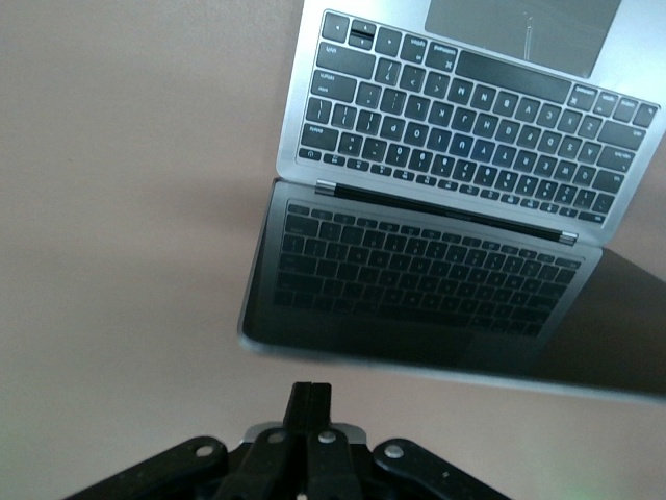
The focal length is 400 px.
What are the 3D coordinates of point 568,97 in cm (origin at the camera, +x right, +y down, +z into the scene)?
(17.9, -12.1, 30.7)

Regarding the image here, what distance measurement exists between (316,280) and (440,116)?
182 millimetres

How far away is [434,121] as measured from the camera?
0.995ft

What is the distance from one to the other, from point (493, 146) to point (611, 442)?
1.275 feet

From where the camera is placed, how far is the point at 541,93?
0.995ft

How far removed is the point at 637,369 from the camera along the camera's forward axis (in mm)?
193

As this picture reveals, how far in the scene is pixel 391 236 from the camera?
26.8 cm

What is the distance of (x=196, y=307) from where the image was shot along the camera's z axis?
13.68 inches

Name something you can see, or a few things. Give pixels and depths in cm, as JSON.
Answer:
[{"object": "laptop", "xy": [458, 115], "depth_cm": 30.3}]

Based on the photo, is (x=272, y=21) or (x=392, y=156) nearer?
(x=272, y=21)

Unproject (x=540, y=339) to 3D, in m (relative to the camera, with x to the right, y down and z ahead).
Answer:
(0.099, 0.041, 0.194)

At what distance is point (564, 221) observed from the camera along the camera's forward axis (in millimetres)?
347

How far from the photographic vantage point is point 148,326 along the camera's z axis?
0.35m

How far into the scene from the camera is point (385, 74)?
0.29 metres

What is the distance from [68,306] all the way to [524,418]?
1.514ft

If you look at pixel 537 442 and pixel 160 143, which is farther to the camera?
pixel 537 442

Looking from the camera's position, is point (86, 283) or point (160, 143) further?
point (86, 283)

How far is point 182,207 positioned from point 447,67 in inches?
8.87
